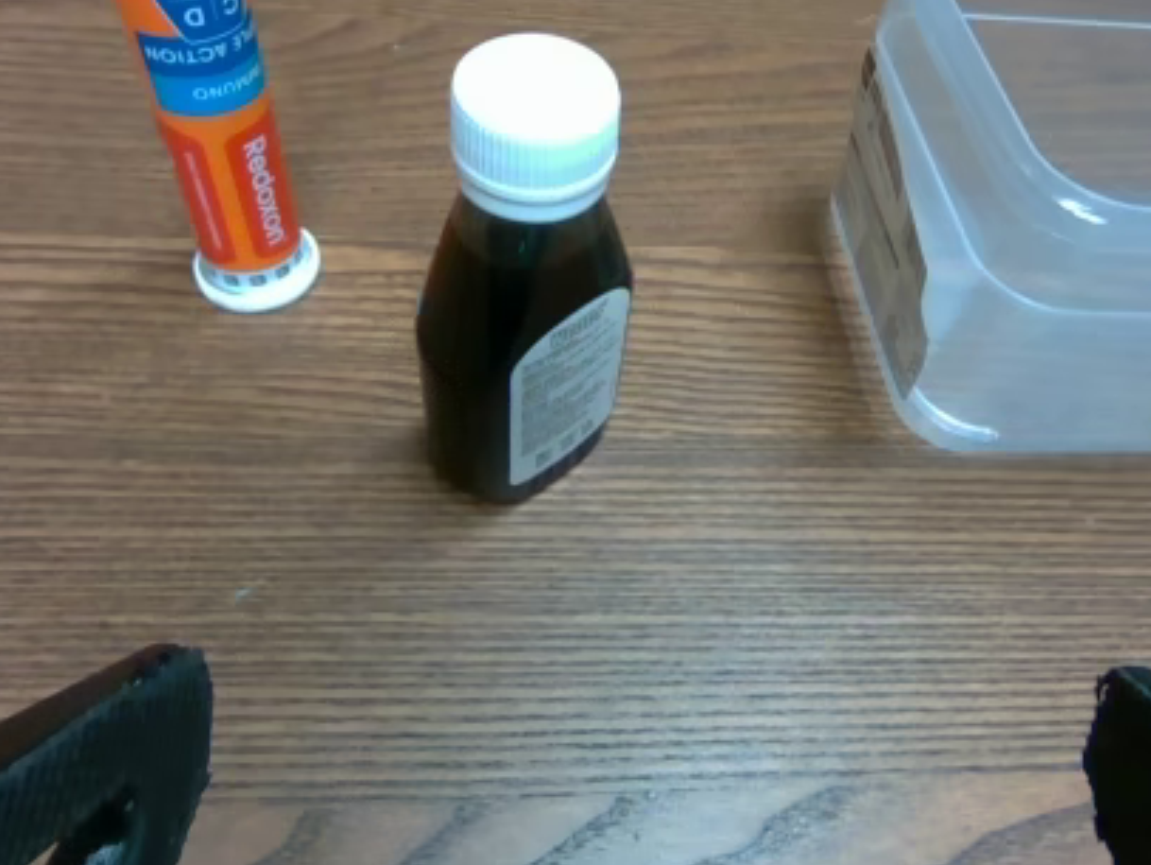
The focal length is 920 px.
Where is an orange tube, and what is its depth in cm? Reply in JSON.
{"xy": [205, 83], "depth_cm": 20.4}
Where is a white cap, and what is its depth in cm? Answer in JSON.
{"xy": [534, 97], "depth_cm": 15.6}
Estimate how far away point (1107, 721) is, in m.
0.093
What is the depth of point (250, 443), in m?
0.233
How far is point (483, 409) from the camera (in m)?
0.197
